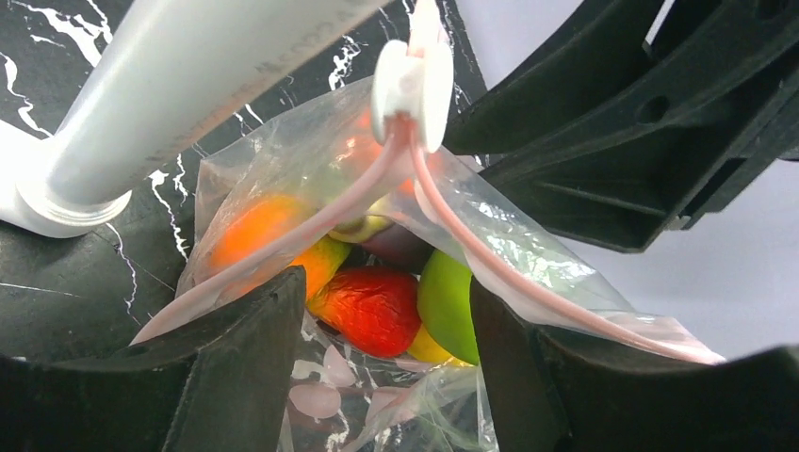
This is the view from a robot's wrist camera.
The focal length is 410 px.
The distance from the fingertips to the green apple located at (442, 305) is 7.3 centimetres.
